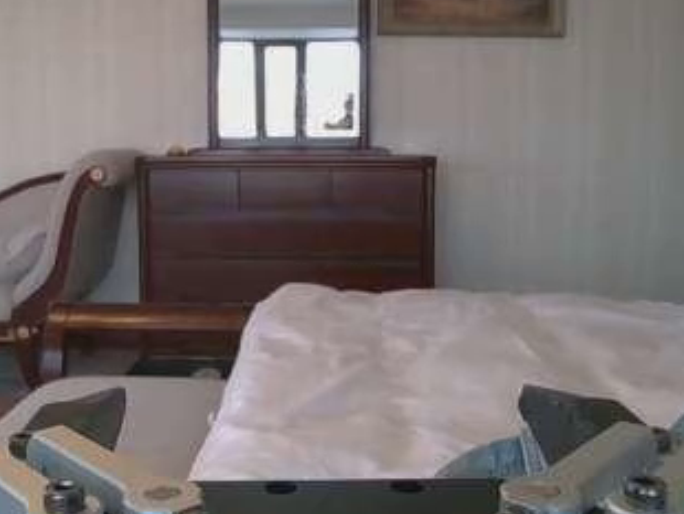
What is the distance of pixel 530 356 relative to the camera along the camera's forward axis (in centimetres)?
137.8

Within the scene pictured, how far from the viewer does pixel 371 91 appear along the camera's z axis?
3796mm

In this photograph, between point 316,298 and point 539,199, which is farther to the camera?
point 539,199

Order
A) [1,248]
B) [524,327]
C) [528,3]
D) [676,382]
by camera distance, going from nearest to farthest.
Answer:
[676,382], [524,327], [1,248], [528,3]

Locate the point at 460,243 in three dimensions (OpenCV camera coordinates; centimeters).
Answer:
(51.5, -6.3, 390.6)

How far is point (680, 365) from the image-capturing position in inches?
55.53

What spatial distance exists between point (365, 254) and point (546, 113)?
1.10 metres

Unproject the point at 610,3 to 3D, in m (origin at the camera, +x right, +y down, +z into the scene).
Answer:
(1.156, -1.101, 3.794)

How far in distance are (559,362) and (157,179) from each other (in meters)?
2.28

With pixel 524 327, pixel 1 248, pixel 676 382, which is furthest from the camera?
pixel 1 248

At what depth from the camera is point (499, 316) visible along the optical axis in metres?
1.66

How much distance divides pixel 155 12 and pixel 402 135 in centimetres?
120.8

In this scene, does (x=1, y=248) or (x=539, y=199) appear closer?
(x=1, y=248)

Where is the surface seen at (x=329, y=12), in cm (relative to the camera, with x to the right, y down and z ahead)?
(-5.5, -105.9, 371.4)

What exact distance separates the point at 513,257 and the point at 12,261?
211.8 cm

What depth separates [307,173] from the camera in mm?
3359

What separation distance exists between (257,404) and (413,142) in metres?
2.84

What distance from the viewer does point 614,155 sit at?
3885mm

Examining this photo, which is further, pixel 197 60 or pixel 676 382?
pixel 197 60

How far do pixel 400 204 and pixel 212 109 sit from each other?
95.6 cm

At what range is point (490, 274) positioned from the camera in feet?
12.89

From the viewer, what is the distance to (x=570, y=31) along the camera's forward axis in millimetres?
3802

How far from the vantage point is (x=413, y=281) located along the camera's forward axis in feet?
11.23
